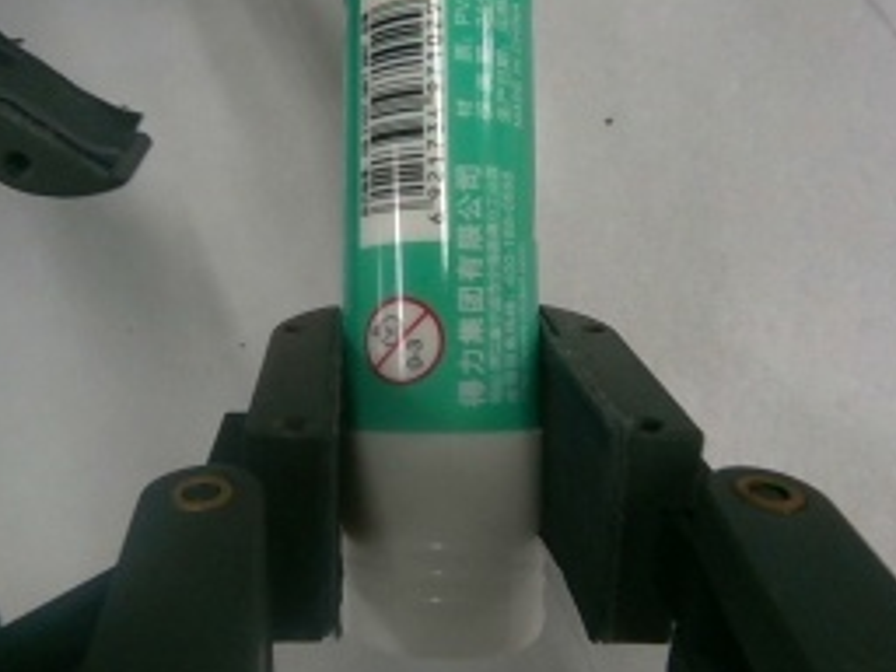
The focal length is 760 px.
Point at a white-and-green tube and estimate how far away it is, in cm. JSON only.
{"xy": [446, 582], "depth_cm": 7.6}
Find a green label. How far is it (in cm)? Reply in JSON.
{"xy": [439, 166], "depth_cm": 7.6}
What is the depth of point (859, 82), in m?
0.126
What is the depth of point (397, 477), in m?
0.077
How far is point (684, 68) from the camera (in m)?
0.134
